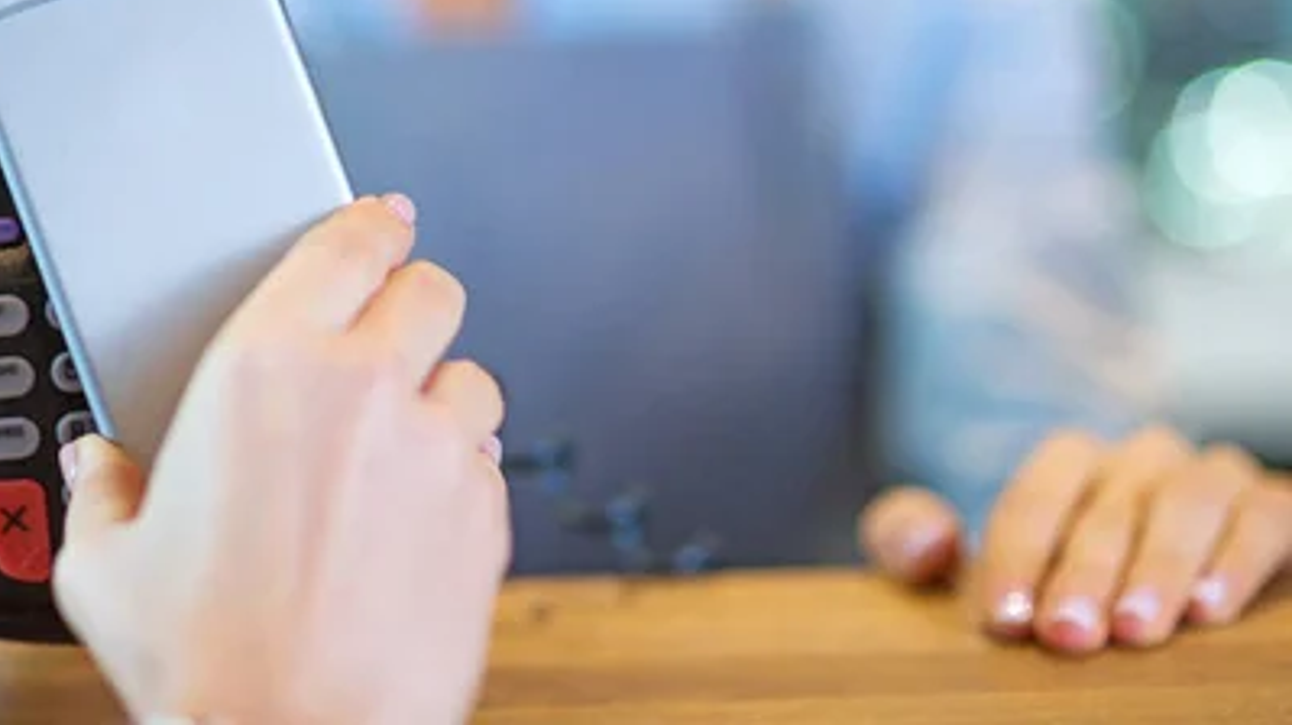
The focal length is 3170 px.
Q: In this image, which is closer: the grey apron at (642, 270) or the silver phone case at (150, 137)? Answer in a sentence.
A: Comparing how far the grey apron at (642, 270) and the silver phone case at (150, 137) are from the camera, the nearer is the silver phone case.
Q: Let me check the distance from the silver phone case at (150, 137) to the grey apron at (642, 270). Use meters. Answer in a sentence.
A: The distance separating the silver phone case at (150, 137) and the grey apron at (642, 270) is roughly 0.529 meters.
